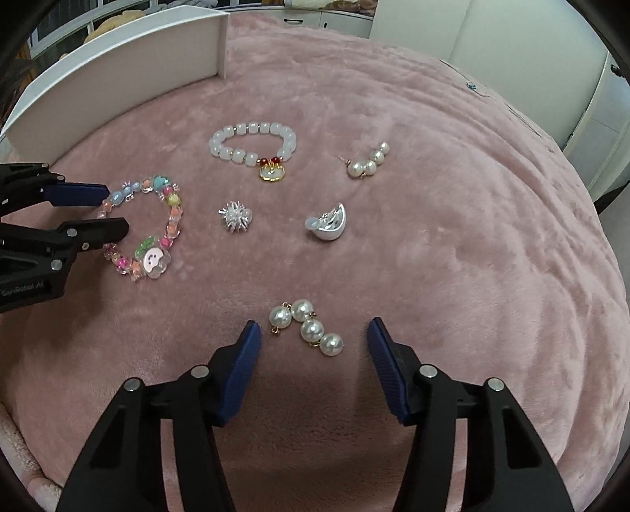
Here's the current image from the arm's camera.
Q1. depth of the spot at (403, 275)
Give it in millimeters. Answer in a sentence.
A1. The camera sees the spot at (403, 275) at a depth of 134 millimeters.

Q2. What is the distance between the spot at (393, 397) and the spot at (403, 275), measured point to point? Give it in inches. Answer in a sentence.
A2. A straight line from the spot at (393, 397) to the spot at (403, 275) would be 3.1 inches long.

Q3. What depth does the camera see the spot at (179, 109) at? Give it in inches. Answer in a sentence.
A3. The spot at (179, 109) appears at a camera distance of 7.5 inches.

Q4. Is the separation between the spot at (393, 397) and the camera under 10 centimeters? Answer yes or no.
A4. Yes.

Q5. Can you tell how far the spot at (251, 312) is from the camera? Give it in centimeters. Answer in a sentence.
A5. The spot at (251, 312) has a depth from the camera of 12.0 centimeters.

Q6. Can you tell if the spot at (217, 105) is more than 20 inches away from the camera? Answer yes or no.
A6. No.

